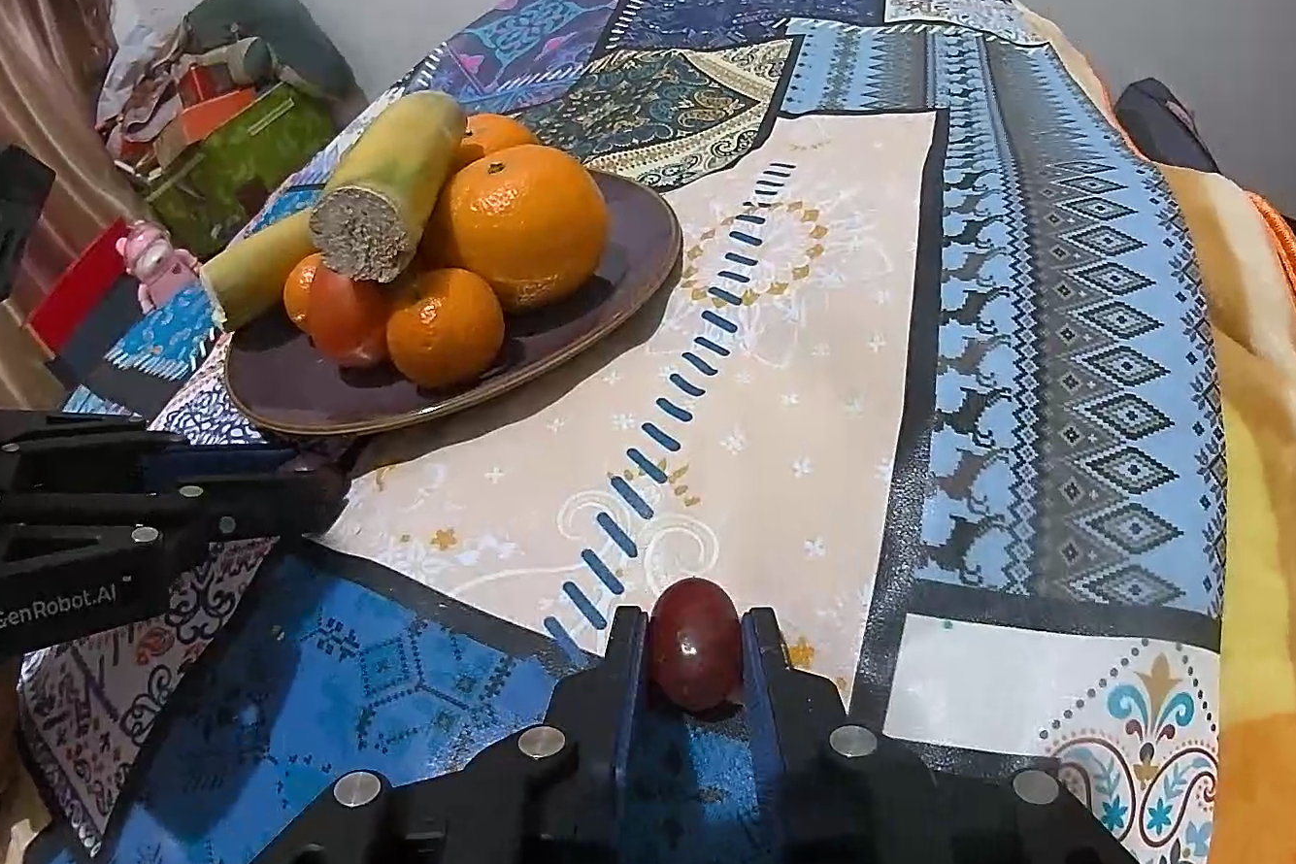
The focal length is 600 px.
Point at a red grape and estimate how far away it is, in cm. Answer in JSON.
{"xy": [696, 642], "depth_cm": 11.3}
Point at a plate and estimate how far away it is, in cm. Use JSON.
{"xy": [609, 307], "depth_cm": 19.5}
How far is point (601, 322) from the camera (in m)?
0.177
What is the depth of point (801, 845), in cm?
6.3
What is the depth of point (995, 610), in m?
0.111
